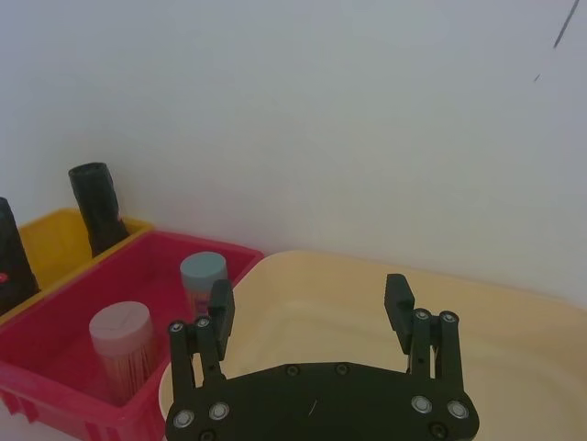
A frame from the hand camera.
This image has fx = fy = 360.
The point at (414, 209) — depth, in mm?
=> 363 mm
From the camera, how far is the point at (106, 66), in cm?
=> 44.1 cm
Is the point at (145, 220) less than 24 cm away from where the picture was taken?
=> no
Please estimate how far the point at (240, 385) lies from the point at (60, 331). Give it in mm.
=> 359 mm
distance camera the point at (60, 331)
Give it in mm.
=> 377 mm
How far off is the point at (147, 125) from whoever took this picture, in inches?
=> 18.0 in
